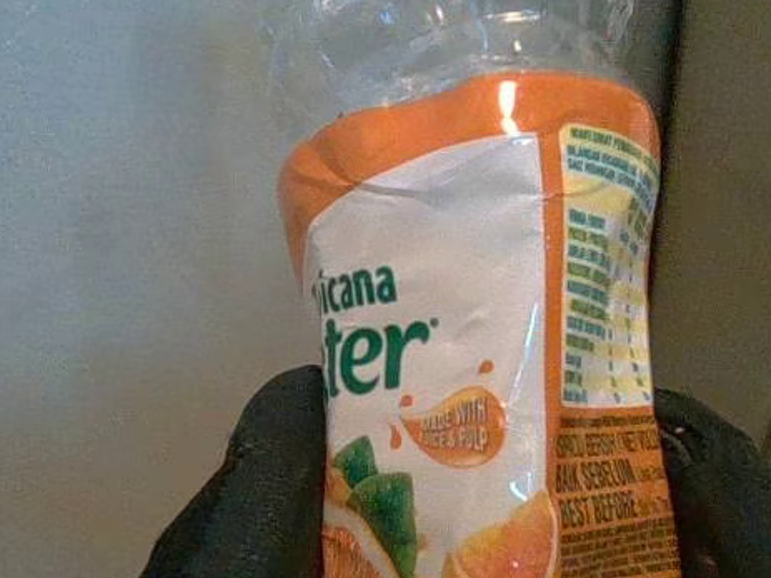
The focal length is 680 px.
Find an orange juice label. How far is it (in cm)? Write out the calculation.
Location: (468, 224)
Edges: (329, 429), (651, 412)
Span in the image = sqrt((651 - 329)^2 + (429 - 412)^2) = 322 px
Actual span: about 3.7 cm
Depth = focal length * actual span / span in the image = 680 * 3.7 / 322 = 7.8 cm
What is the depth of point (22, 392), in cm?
20.6
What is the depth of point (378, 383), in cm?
7.5
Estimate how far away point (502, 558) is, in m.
0.068
